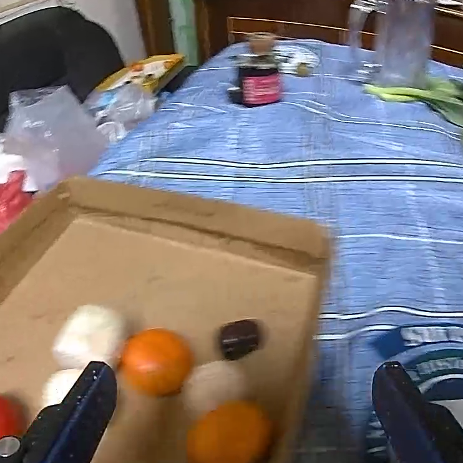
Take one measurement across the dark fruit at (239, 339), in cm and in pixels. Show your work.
Real span: about 2.6 cm
Opposite edges: (218, 347), (263, 332)
Apparent span = sqrt((263 - 218)^2 + (347 - 332)^2) = 47 px
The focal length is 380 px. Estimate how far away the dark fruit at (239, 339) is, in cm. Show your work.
Depth = focal length * real span / apparent span = 380 * 2.6 / 47 = 21.0 cm
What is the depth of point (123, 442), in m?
0.164
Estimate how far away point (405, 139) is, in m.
0.376
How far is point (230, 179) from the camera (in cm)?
32.7
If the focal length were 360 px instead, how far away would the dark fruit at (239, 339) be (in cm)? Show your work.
Depth = focal length * real span / apparent span = 360 * 2.6 / 47 = 19.9 cm
